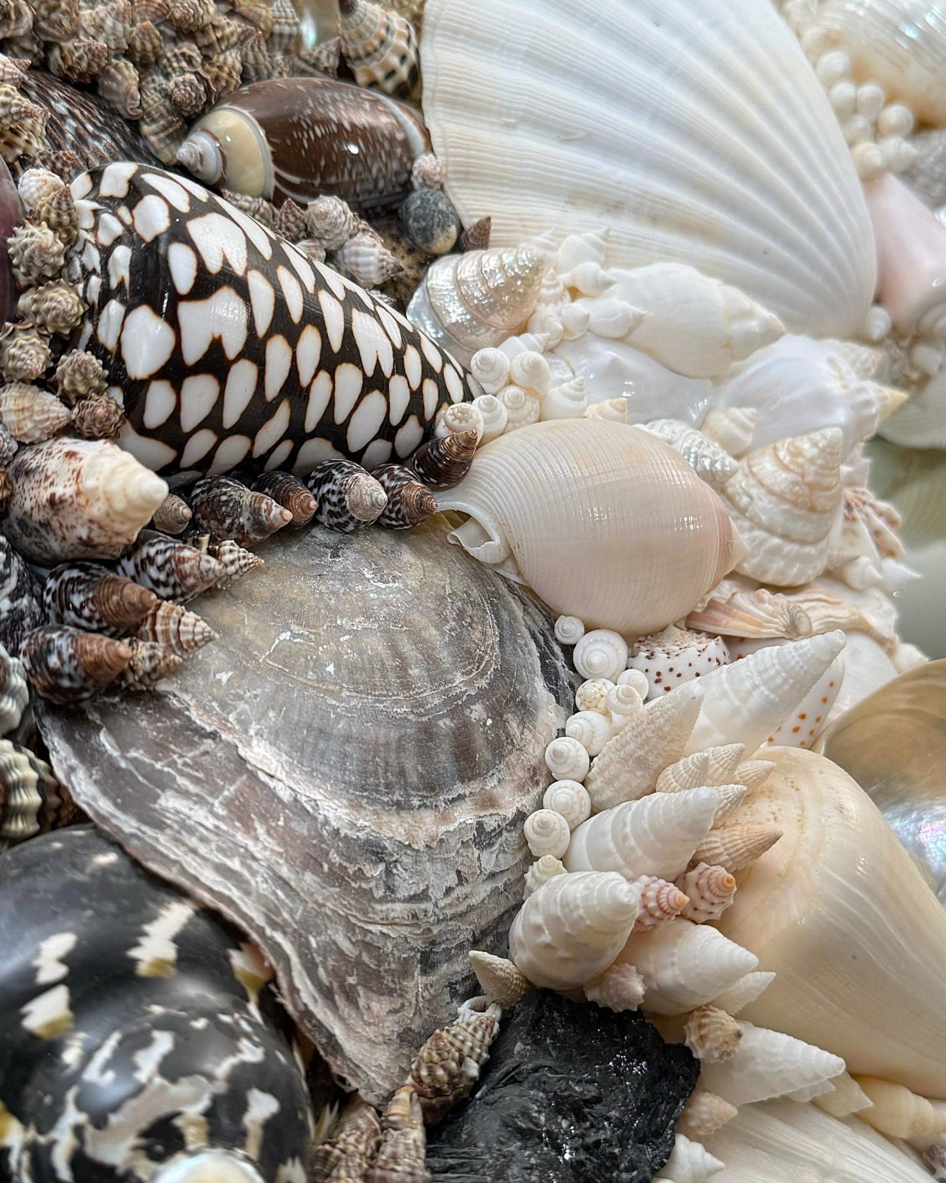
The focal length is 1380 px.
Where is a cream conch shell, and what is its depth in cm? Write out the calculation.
Position in the image: (596, 523)
Endpoints: (463, 478), (731, 565)
Size in the image = sqrt((731 - 463)^2 + (565 - 478)^2) = 282 px
Physical size: about 5.4 cm
Distance from the camera = focal length * physical size / size in the image = 1380 * 5.4 / 282 = 26.4 cm
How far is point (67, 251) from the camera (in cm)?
22.0
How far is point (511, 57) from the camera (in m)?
0.322
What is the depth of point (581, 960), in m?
0.215
